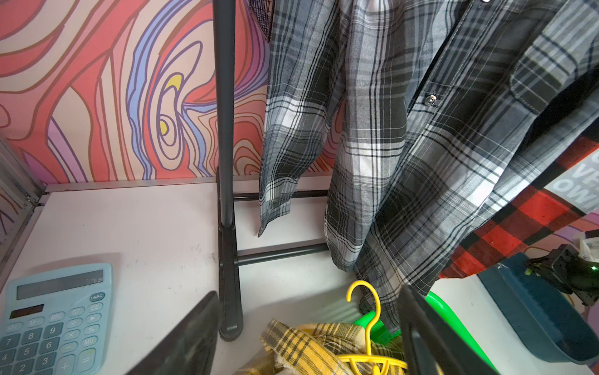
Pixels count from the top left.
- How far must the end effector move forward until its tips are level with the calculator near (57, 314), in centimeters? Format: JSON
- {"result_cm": 13.1}
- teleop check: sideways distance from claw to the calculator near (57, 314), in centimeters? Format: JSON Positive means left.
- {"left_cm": 35.6}
